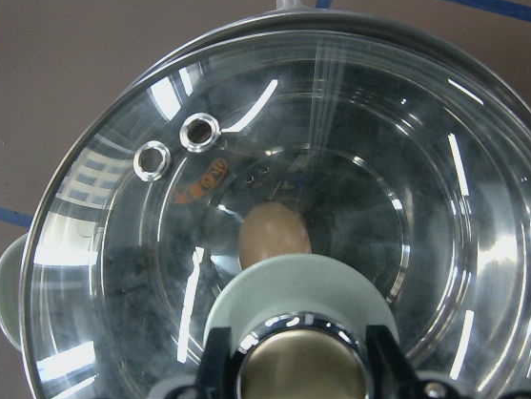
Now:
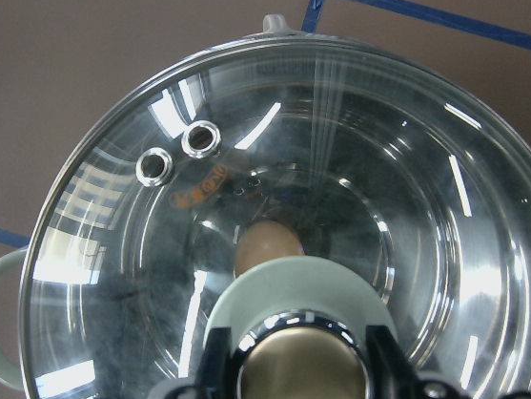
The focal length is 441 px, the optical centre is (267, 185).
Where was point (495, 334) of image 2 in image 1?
[512, 307]
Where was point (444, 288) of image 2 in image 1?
[461, 262]
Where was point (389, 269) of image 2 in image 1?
[404, 247]
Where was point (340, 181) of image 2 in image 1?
[354, 160]
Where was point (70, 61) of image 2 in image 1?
[85, 46]
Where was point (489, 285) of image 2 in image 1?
[506, 258]
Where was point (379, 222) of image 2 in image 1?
[394, 200]
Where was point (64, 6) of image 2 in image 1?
out of view
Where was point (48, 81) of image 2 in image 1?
[64, 66]
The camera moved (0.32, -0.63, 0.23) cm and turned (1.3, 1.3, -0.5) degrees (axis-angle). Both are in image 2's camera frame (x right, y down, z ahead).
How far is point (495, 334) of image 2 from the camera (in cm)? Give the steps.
In image 1: (512, 307)
Lens distortion: small
With the camera's turn undone = (512, 307) rotated by (-1.3, -1.3, 0.5) degrees = (500, 318)
Shift in y = 318 - 334 = -16 px
Pixels from centre = 318 - 185 = 133 px
Depth = (focal length * move down - pixels from centre * move ahead) / shift = (441 * (-0.63) - 133 * 0.23) / (-16) = (-277.83 - 30.59) / (-16) = -308.42 / (-16) = 19.3 cm
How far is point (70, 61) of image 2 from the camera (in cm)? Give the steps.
In image 1: (85, 46)
Lens distortion: small
With the camera's turn undone = (85, 46) rotated by (-1.3, -1.3, 0.5) degrees = (76, 54)
Shift in y = 54 - 61 = -7 px, too small to triangulate
Estimated depth: about 32.3 cm
